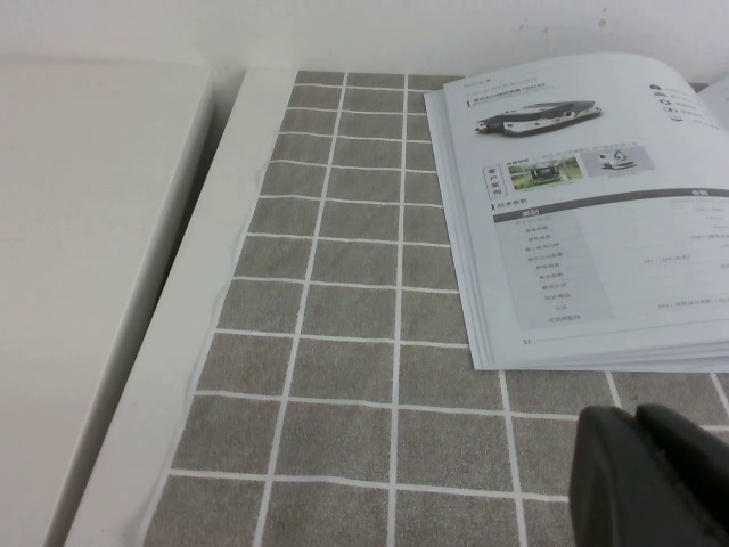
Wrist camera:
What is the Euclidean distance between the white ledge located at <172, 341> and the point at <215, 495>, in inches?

3.7 inches

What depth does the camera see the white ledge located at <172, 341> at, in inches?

13.7 inches

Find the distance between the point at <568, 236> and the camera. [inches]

15.6 inches

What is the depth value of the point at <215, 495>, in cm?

28.3 centimeters

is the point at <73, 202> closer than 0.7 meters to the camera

Yes

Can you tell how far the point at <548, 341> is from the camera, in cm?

34.6 centimeters

